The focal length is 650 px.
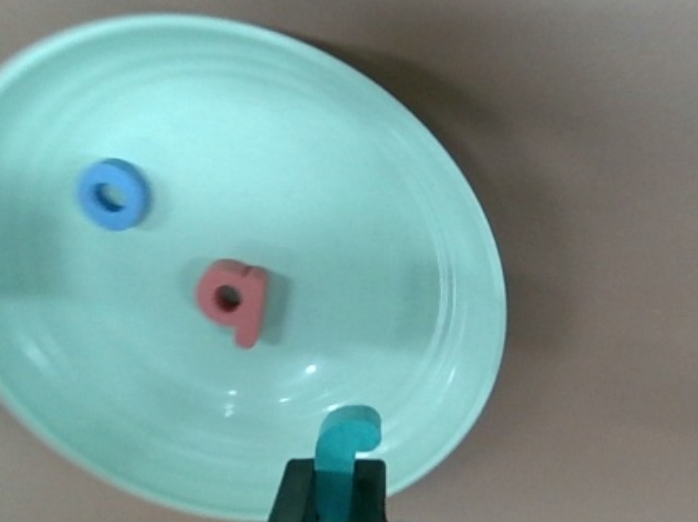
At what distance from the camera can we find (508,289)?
232mm

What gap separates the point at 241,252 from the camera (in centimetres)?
23.7

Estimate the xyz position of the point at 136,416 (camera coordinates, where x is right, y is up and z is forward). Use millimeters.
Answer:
(-89, -65, 274)

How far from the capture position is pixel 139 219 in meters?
0.231

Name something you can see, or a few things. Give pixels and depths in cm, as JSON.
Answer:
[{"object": "green plate", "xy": [321, 162], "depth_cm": 21.5}]

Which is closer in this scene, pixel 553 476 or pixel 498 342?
pixel 498 342

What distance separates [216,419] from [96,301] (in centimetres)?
6.9

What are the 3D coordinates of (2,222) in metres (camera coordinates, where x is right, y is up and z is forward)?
(-0.123, 0.014, 0.234)

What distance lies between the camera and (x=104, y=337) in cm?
26.2

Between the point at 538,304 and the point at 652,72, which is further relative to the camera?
the point at 538,304

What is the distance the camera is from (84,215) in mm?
238

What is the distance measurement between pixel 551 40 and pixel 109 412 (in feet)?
0.727

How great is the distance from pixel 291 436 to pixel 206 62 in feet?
0.497

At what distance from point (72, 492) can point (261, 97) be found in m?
0.225

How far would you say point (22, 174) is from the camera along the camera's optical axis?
0.225 meters

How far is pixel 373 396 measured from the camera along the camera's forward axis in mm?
254

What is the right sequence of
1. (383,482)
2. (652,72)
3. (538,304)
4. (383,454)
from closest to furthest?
(383,482) → (652,72) → (538,304) → (383,454)

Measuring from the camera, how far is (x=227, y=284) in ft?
0.774
